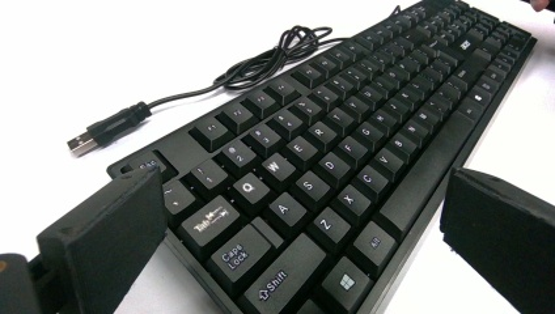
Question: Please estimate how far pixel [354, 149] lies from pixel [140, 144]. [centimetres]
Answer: 12.4

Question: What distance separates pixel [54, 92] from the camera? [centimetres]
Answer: 18.2

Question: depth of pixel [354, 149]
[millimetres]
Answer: 162

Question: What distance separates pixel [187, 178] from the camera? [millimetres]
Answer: 136

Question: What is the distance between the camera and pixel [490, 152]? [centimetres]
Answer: 20.7

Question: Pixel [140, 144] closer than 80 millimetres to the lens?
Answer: No.

